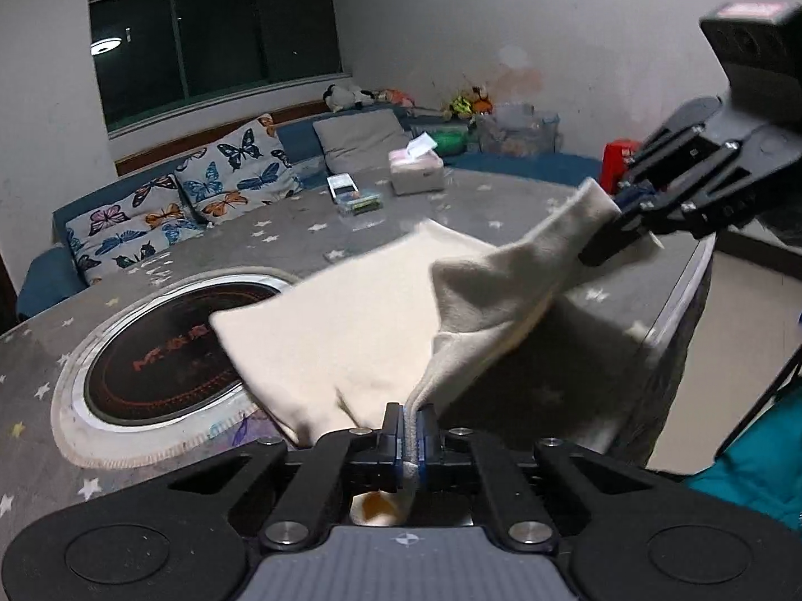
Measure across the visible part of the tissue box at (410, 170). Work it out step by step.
Physical size ≈ 8.6 cm
Endpoints: (390, 173), (443, 167)
Apparent size = √((443 - 390)² + (173 - 167)²) = 53 px
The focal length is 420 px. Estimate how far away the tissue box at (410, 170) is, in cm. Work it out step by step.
Distance from the camera = focal length × physical size / apparent size = 420 × 8.6 / 53 = 68.2 cm
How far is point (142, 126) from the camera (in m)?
1.990
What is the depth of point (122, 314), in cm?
43.0
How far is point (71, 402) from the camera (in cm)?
29.1
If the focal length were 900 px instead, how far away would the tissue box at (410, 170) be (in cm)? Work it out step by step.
Distance from the camera = focal length × physical size / apparent size = 900 × 8.6 / 53 = 146.0 cm
